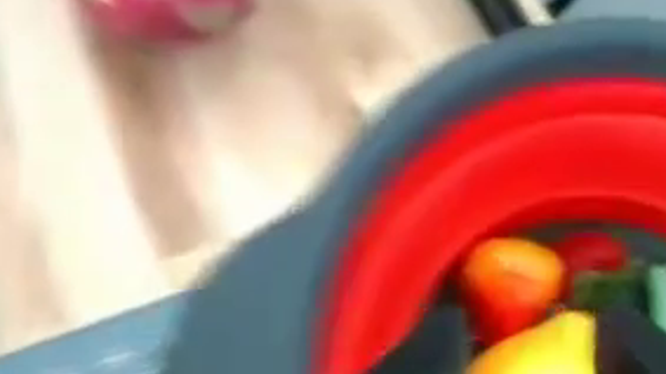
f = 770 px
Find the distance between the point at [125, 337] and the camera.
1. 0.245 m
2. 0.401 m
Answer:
1. 0.245 m
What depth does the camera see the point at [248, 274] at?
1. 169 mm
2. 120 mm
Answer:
1. 169 mm
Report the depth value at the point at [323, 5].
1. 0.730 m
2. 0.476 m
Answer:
2. 0.476 m
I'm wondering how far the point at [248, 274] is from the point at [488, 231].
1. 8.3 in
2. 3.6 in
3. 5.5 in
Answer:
2. 3.6 in
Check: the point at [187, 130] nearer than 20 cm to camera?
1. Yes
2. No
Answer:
2. No
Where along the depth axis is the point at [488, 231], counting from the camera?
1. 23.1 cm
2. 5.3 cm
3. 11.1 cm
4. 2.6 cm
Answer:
1. 23.1 cm
